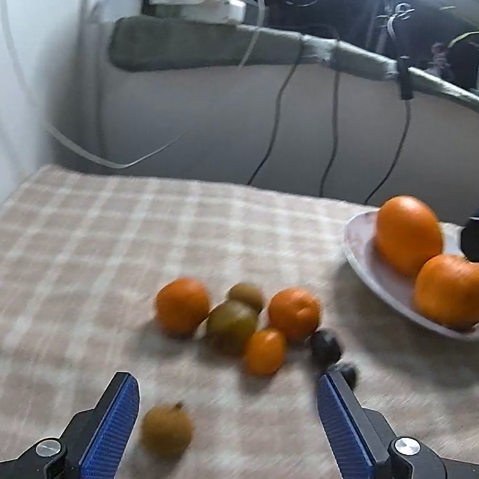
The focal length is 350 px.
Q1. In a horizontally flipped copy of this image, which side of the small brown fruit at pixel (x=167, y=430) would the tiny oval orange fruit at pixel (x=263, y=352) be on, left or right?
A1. left

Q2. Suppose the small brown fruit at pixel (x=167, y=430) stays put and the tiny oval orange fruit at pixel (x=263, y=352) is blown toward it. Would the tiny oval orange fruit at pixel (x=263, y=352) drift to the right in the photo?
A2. no

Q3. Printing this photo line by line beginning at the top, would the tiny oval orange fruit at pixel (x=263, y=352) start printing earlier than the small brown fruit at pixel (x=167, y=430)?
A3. yes

